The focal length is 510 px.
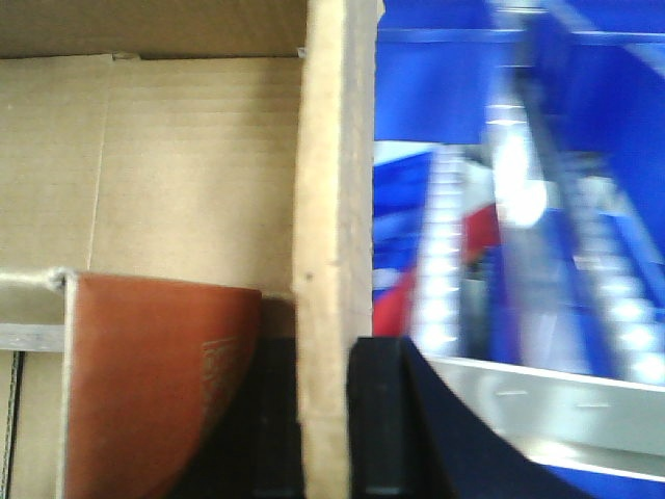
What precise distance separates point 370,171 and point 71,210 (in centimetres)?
22.0

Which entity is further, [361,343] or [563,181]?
[563,181]

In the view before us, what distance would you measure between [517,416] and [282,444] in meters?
0.352

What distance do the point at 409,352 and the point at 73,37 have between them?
11.02 inches

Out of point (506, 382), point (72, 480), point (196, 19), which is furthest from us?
point (506, 382)

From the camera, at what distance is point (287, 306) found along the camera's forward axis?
0.828 feet

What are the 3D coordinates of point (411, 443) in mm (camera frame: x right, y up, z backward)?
(13, -34, -83)

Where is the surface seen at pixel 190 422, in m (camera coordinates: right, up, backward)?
(-0.034, -0.046, -0.126)

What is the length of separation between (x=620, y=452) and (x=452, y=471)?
39.9 cm

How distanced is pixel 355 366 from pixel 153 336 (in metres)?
0.044

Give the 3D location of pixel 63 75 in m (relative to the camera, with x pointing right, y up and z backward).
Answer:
(-0.161, 0.094, -0.312)

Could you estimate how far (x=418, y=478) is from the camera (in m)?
0.078

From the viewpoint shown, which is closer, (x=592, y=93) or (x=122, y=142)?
(x=122, y=142)

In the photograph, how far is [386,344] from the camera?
104 mm

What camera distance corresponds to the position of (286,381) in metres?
0.095

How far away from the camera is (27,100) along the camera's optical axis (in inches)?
12.39

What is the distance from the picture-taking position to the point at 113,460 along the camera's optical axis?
97mm

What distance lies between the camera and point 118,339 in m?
0.097

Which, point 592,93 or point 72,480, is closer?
point 72,480

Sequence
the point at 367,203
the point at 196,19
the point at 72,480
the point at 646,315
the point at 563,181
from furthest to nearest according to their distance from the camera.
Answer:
the point at 563,181
the point at 646,315
the point at 196,19
the point at 367,203
the point at 72,480

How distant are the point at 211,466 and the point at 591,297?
0.501 m

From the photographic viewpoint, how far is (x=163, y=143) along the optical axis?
0.296 m

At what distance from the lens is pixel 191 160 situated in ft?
0.965
